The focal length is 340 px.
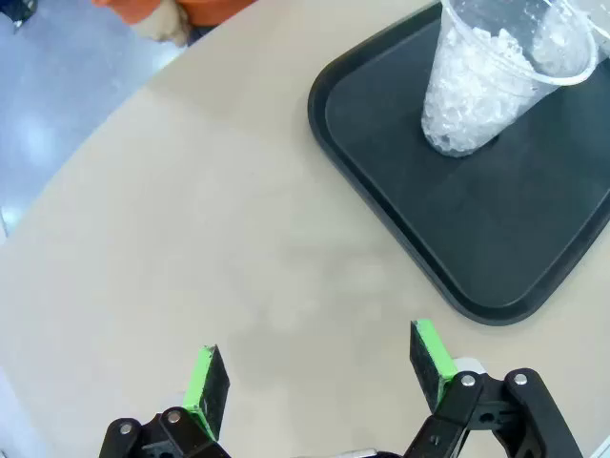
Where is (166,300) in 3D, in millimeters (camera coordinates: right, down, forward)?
(-129, 46, 281)

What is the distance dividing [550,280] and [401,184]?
15.9 cm

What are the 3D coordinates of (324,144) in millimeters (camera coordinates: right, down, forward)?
(9, -83, 269)

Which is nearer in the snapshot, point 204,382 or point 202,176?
point 204,382

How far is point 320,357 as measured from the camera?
0.872ft

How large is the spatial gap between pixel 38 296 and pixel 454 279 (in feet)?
1.389

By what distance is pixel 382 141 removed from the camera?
275mm

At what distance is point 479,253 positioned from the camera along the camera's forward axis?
0.852 ft

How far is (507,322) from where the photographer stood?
25.0cm

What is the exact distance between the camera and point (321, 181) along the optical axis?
0.909 feet

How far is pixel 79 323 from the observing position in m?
0.289

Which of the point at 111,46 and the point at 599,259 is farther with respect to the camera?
the point at 111,46

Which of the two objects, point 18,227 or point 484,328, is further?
point 18,227

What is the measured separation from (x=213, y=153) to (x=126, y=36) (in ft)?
5.224

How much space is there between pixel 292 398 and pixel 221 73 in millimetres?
301

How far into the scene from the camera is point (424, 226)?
0.871ft

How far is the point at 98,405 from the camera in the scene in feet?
0.921
